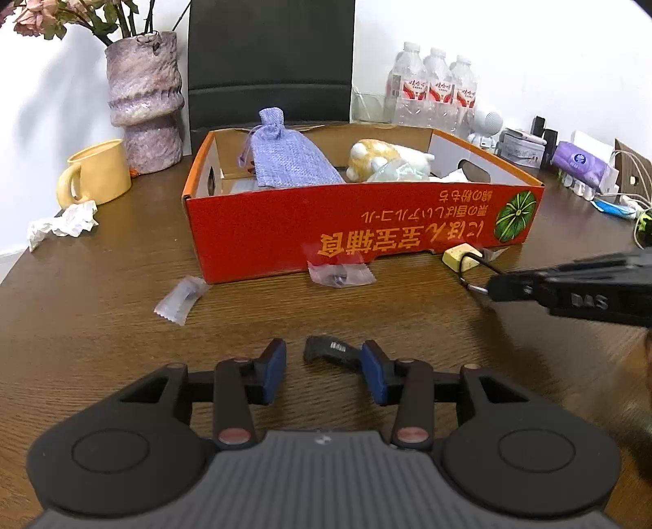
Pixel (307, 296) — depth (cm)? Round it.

About 21 centimeters

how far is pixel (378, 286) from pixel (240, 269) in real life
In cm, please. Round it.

About 10 centimeters

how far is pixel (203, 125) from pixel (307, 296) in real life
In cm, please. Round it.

About 35 centimeters

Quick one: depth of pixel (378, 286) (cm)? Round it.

About 22 centimeters

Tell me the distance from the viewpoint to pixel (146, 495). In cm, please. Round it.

About 4 centimeters

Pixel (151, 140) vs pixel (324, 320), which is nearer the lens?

Pixel (324, 320)

